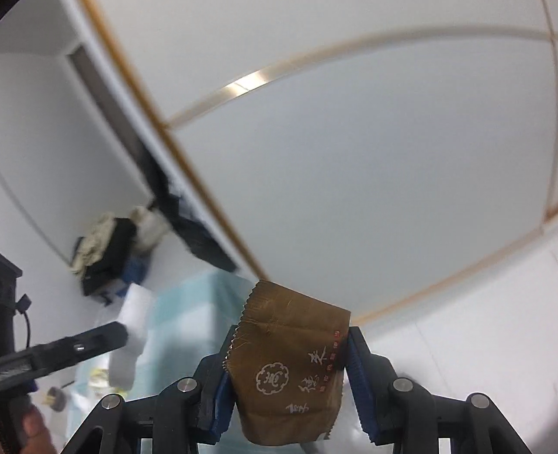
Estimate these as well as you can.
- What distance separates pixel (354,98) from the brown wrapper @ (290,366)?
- 32.5 cm.
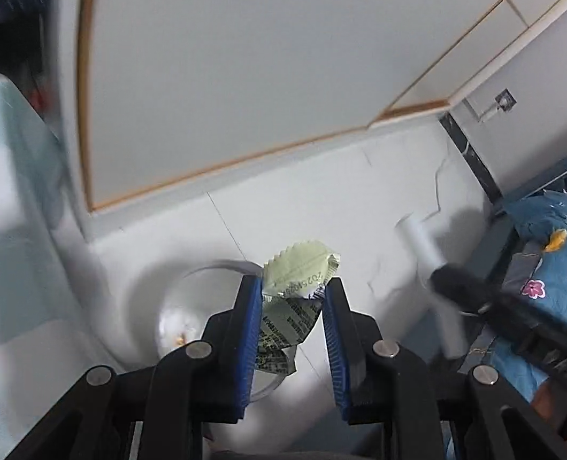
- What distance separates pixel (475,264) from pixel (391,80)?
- 63.1 cm.
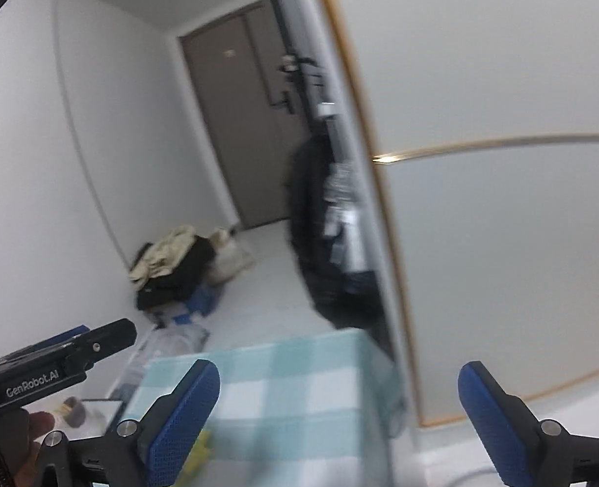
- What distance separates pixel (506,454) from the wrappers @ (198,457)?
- 39.7 cm.
